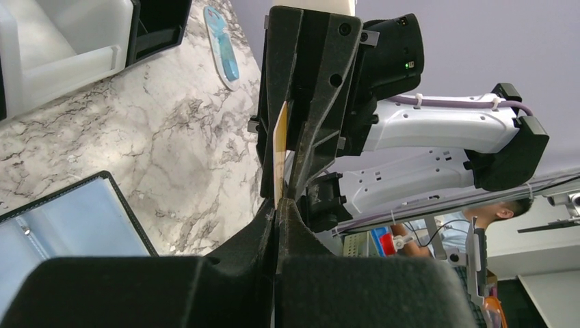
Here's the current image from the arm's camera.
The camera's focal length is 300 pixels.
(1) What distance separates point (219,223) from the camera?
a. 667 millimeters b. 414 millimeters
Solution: b.
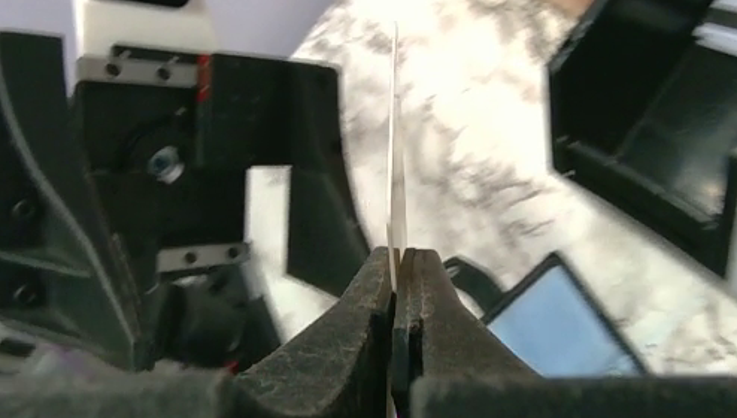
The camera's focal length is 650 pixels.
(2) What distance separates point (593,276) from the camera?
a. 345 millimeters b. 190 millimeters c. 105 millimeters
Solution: a.
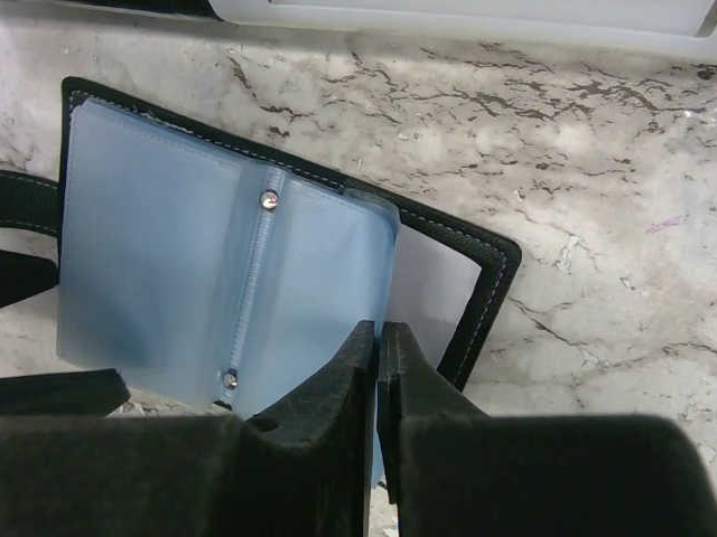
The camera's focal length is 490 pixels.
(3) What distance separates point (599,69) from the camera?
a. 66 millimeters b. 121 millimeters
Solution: b.
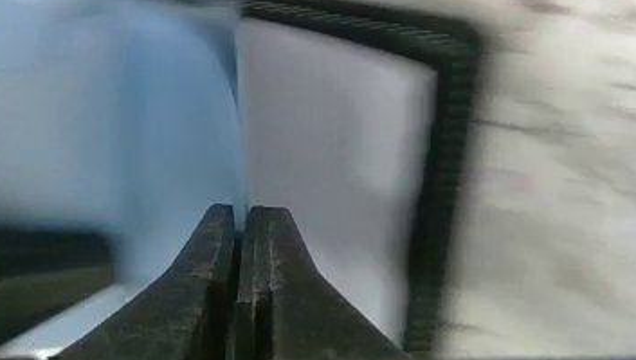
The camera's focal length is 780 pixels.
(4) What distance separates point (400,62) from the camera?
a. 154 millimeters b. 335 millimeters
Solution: a.
